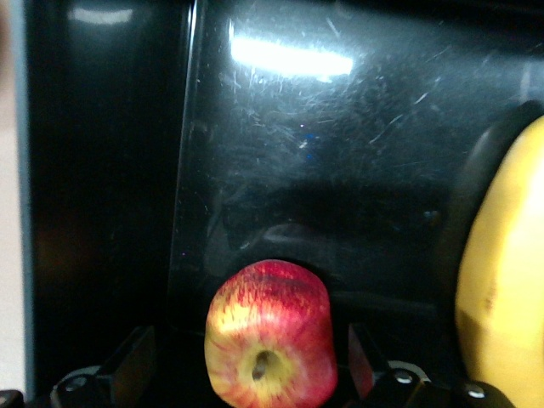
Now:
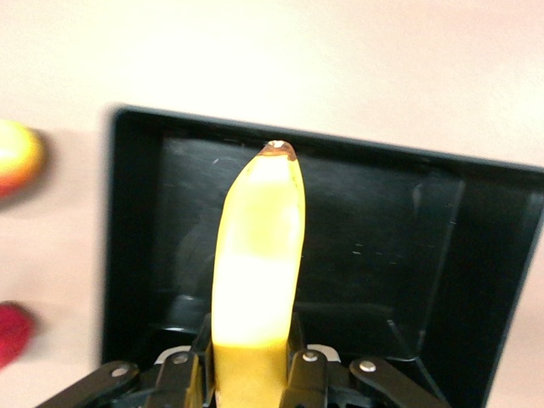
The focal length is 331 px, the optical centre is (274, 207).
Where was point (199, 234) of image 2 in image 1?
[252, 176]
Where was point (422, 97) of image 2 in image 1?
out of view
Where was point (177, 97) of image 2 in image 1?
out of view
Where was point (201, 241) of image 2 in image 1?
[254, 190]
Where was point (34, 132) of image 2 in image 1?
out of view
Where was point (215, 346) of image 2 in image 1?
moved
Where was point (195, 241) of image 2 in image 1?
[245, 189]
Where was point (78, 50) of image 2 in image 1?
out of view
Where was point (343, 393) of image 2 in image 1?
on the gripper
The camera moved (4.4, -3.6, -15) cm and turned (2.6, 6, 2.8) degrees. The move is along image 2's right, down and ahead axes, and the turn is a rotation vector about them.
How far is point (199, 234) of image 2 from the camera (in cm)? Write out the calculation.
Match in image 1: (252, 176)
Lens distortion: small
Without the rotation = (252, 176) rotated by (-2.6, -6, -2.8) degrees = (216, 193)
Shift in y = 193 - 234 = -41 px
Pixels from centre = 193 - 207 = -14 px
Depth = (focal length * move down - pixels from centre * move ahead) / shift = (331 * (-3.6) - (-14) * (-15)) / (-41) = (-1191.6 - 210) / (-41) = -1401.6 / (-41) = 34.2 cm
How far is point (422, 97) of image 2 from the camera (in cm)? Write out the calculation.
Match in image 1: out of view, so can't triangulate
Estimated depth ~ 31.6 cm
